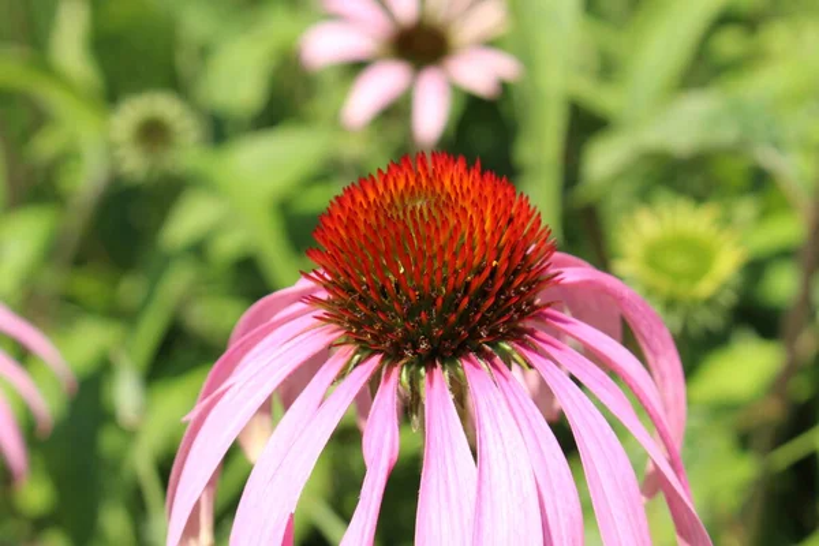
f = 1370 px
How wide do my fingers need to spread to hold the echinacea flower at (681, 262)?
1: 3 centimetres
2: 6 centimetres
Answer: 1
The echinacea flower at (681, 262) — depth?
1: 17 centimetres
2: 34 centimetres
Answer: 2
